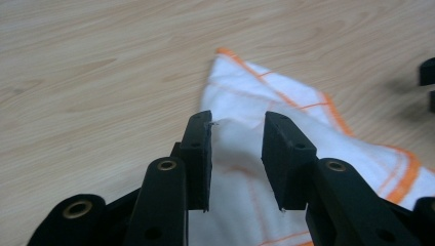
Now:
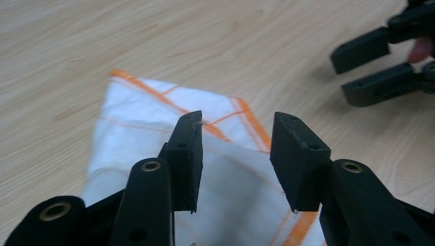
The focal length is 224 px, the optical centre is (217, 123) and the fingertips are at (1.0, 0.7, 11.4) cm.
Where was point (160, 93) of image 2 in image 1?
[258, 74]
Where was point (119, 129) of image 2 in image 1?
[229, 95]
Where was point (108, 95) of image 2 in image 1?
[215, 67]
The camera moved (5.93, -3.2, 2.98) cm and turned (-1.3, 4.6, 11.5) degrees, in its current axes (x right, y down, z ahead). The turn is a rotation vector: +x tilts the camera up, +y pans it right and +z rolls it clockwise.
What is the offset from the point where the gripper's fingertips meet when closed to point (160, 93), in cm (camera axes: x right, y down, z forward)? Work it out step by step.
Match in image 1: (258, 74)
Lens distortion: small
Without the rotation = (258, 74) rotated by (1.3, -4.6, -11.5) degrees = (229, 64)
Parallax in x = 229 - 160 = 69 px
Pixels from centre = 229 - 217 = 12 px
Depth = (focal length * move right - pixels from centre * move ahead) / parallax = (224 * 5.93 - 12 * 2.98) / 69 = (1328.32 - 35.76) / 69 = 1292.56 / 69 = 18.7 cm
Right of the camera = (x - centre x) * depth / focal length = (160 - 217) * 18.7 / 224 = -4.8 cm
Down from the camera = (y - centre y) * depth / focal length = (93 - 123) * 18.7 / 224 = -2.5 cm
From the fingertips = (right, down, depth) - fingertips = (-4.8, -2.5, 18.7) - (1.0, 0.7, 11.4) = (-5.8, -3.2, 7.3) cm
Would closing now pinch that exact spot? no
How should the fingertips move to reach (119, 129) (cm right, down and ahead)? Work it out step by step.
Match in image 1: (229, 95)
Lens distortion: small
Without the rotation = (229, 95) rotated by (1.3, -4.6, -11.5) degrees = (205, 90)
Parallax in x = 205 - 119 = 86 px
Pixels from centre = 205 - 217 = -12 px
Depth = (focal length * move right - pixels from centre * move ahead) / parallax = (224 * 5.93 - (-12) * 2.98) / 86 = (1328.32 - (-35.76)) / 86 = 1364.08 / 86 = 15.9 cm
Right of the camera = (x - centre x) * depth / focal length = (119 - 217) * 15.9 / 224 = -7.0 cm
Down from the camera = (y - centre y) * depth / focal length = (129 - 123) * 15.9 / 224 = 0.4 cm
From the fingertips = (right, down, depth) - fingertips = (-7.0, 0.4, 15.9) - (1.0, 0.7, 11.4) = (-8.0, -0.3, 4.5) cm
Would closing now pinch that exact spot? no
